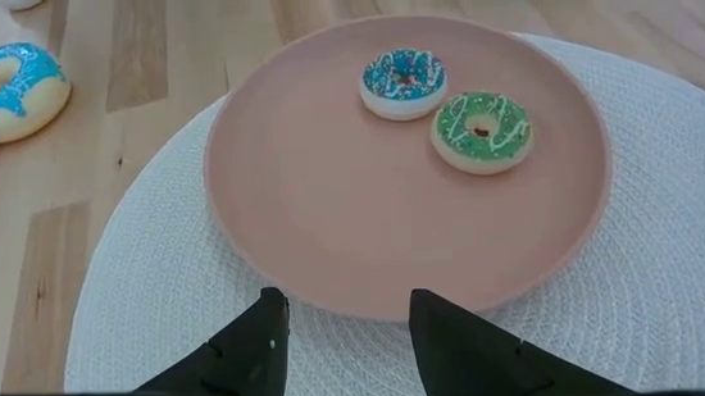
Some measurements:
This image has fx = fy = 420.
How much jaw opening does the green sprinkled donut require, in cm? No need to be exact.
~5 cm
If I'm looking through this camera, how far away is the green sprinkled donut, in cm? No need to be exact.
~21 cm
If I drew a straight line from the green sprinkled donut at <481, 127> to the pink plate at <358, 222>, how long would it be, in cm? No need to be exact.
~8 cm
